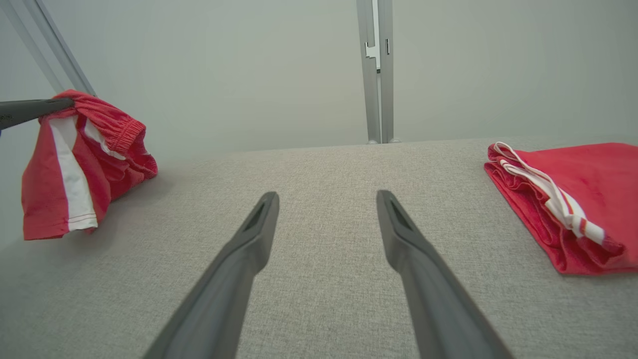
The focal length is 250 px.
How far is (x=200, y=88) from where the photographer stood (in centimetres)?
77.0

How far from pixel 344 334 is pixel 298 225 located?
122 millimetres

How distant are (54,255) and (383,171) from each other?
18.53 inches

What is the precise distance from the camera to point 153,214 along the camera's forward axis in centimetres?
35.3

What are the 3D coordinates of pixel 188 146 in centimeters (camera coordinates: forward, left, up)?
(91.2, 48.4, 12.1)

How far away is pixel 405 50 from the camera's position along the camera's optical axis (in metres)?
0.594

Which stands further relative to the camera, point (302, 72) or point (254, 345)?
point (302, 72)

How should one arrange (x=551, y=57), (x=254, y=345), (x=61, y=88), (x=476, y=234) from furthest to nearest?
(x=61, y=88) > (x=551, y=57) > (x=476, y=234) > (x=254, y=345)

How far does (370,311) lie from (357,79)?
59.7 centimetres

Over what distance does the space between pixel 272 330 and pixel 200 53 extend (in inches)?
30.49

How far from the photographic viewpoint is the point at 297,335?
0.597 feet

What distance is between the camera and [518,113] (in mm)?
610

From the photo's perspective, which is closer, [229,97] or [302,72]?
[302,72]

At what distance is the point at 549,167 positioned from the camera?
255 millimetres

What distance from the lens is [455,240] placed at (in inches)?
8.78

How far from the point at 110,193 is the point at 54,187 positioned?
0.242ft

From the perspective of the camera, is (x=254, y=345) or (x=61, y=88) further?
(x=61, y=88)

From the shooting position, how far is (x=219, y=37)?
0.673 meters

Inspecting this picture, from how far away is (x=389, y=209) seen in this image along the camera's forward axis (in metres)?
0.096

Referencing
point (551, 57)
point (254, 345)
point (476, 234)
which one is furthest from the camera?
point (551, 57)

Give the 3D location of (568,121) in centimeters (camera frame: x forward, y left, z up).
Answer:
(59.1, -62.5, 14.3)

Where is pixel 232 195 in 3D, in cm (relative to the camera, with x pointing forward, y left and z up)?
(35.3, 12.3, -2.4)
